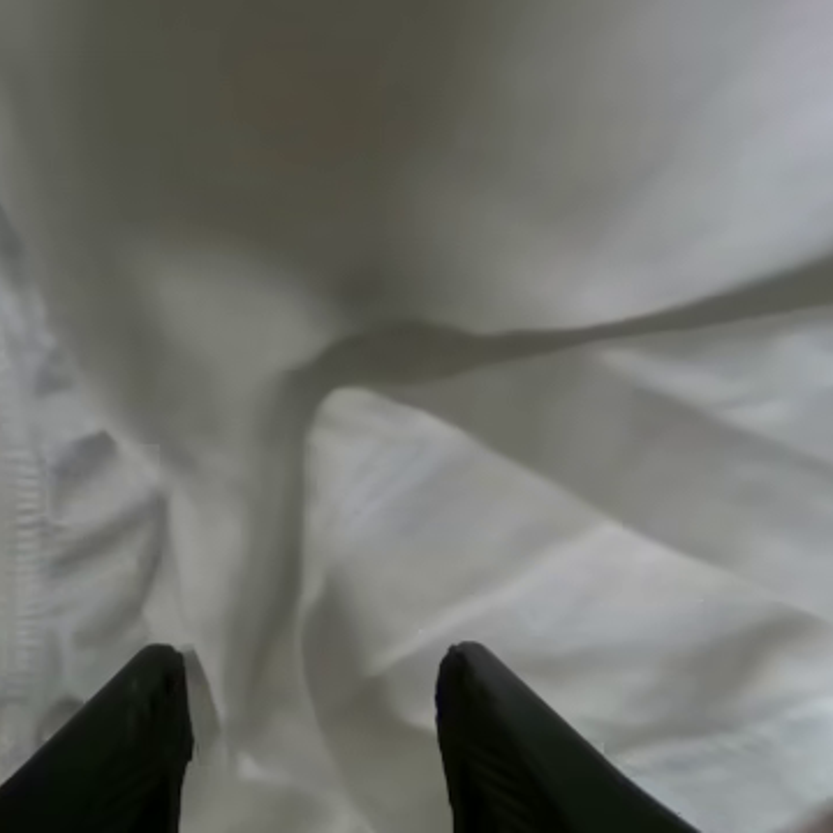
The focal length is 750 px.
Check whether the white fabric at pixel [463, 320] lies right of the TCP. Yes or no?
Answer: yes
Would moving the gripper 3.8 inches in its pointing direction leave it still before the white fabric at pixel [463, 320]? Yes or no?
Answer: no
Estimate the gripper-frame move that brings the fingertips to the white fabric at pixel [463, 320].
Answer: right by 1.0 inches, up by 1.3 inches and forward by 1.9 inches
